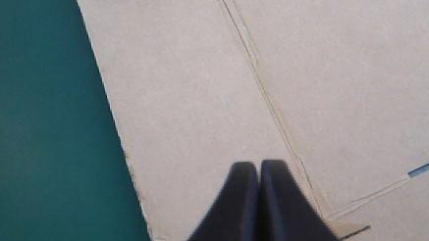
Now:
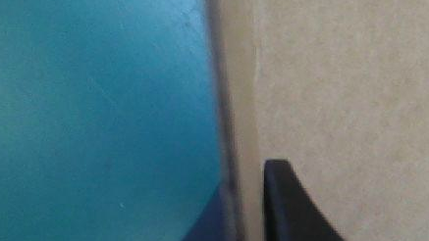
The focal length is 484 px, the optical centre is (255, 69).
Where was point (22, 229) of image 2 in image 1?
[9, 14]
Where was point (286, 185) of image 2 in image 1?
on the gripper
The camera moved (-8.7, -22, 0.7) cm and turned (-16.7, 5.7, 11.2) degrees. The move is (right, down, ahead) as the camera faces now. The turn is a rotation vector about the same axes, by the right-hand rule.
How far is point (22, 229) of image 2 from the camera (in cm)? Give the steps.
In image 1: (9, 14)
Lens distortion: small
Without the rotation = (9, 14) rotated by (16.7, -5.7, -11.2) degrees = (-96, -83)
Shift in y = -83 − 229 = -312 px
Pixels from centre = -83 − 69 = -152 px
Depth = (focal length × move down − pixels from centre × move ahead) / shift = (484 × (-22) − (-152) × 0.7) / (-312) = (-10648 − (-106.4)) / (-312) = -10541.6 / (-312) = 33.8 cm
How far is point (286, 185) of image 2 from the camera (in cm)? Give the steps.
In image 1: it moves with the camera, so can't triangulate
Depth ≈ 10.1 cm
